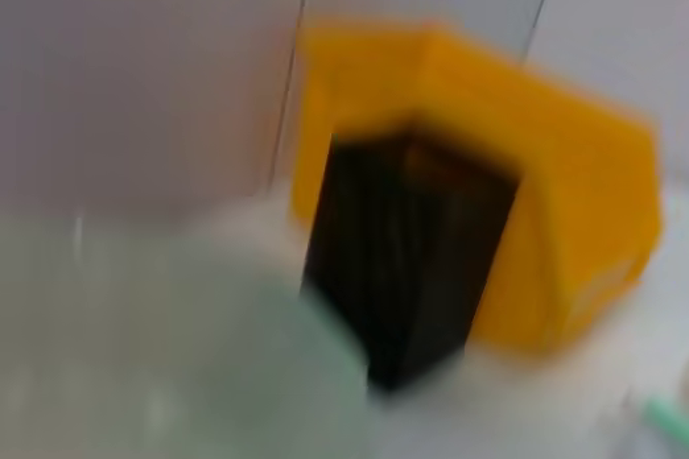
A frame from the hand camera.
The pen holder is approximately 10 cm in width.
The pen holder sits 38 cm from the camera.
